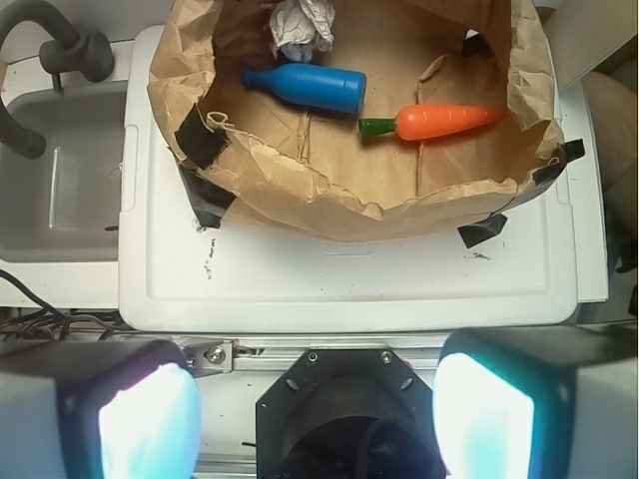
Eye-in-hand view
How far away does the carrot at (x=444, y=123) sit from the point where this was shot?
27.1 centimetres

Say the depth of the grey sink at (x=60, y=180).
37.0 centimetres

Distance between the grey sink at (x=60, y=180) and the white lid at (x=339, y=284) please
34.6 centimetres

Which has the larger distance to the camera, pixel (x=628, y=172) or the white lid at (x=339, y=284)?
Pixel (x=628, y=172)

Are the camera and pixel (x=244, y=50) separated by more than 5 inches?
Yes

